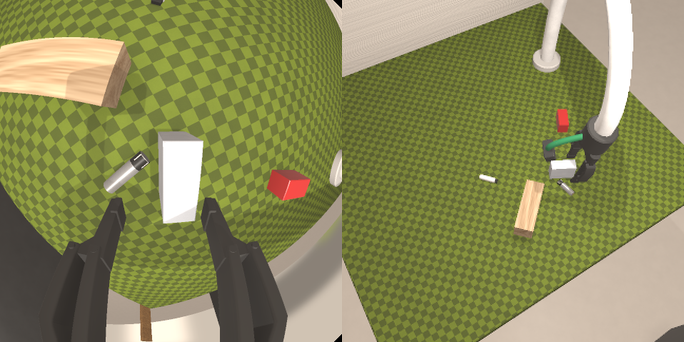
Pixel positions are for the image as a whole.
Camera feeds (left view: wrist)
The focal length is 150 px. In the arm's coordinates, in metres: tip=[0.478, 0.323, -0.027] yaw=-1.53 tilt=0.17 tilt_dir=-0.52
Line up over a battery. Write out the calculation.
Battery: pixel (126, 172)
Where the gripper would land: (159, 183)
Error right in the image ≈ -0.030 m
Error up in the image ≈ 0.019 m
Image right, in the arm's axes = (cos(yaw), sin(yaw)) = (cos(-1.53), sin(-1.53)) = (0.041, -0.999)
Image up, in the arm's axes = (-sin(yaw), cos(yaw)) = (0.999, 0.041)
Move = error right × image right + error up × image up = -0.030 × (0.041, -0.999) + 0.019 × (0.999, 0.041) = (0.018, 0.031) m
New position = tip + move = (0.478, 0.323) + (0.018, 0.031) = (0.496, 0.354) m
Length of the move = √(0.018² + 0.031²) = 0.036 m
Lined up before moving (within 0.02 m)? 0.036 ≥ 0.02, so no
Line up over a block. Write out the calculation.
Block: pixel (64, 69)
Where the gripper would land: (159, 183)
Error right in the image ≈ -0.065 m
Error up in the image ≈ 0.107 m
Image right, in the arm's axes = (cos(yaw), sin(yaw)) = (cos(-1.53), sin(-1.53)) = (0.041, -0.999)
Image up, in the arm's axes = (-sin(yaw), cos(yaw)) = (0.999, 0.041)
Move = error right × image right + error up × image up = -0.065 × (0.041, -0.999) + 0.107 × (0.999, 0.041) = (0.104, 0.069) m
New position = tip + move = (0.478, 0.323) + (0.104, 0.069) = (0.582, 0.392) m
Length of the move = √(0.104² + 0.069²) = 0.125 m
Lined up before moving (within 0.02 m)? 0.125 ≥ 0.02, so no
